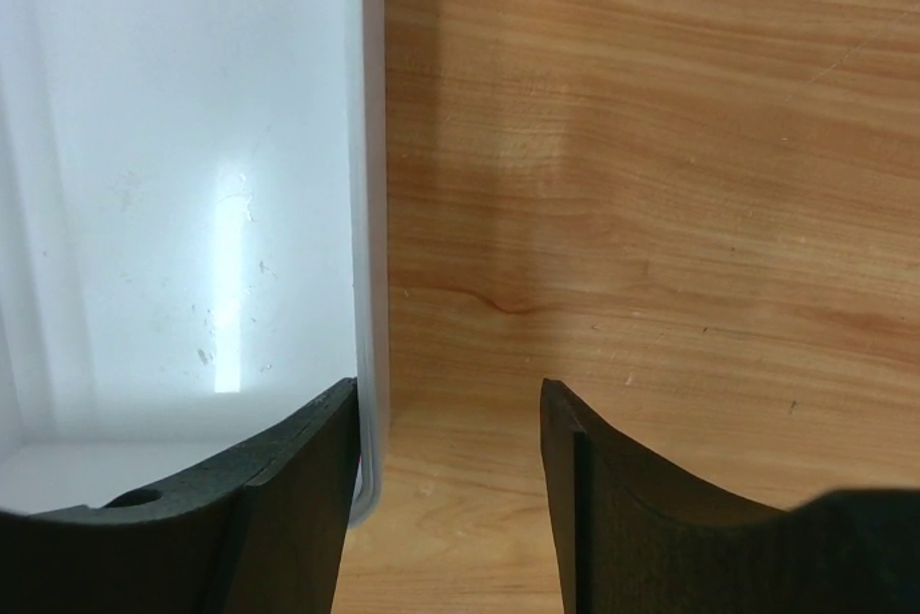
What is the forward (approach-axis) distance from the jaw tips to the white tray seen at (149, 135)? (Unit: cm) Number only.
4.9

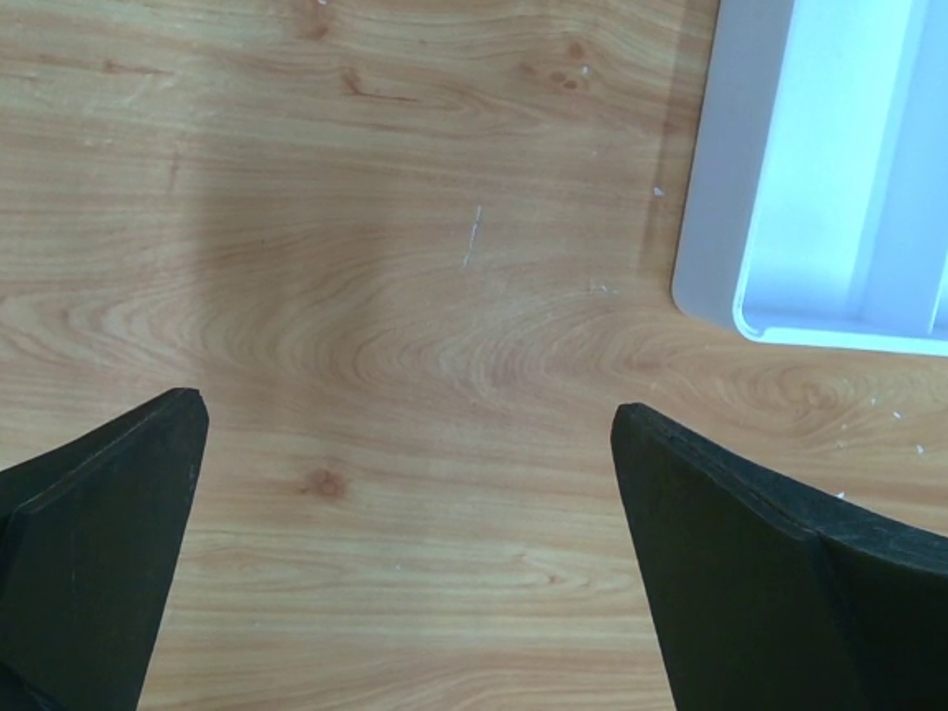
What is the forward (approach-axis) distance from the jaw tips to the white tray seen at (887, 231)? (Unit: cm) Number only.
12.4

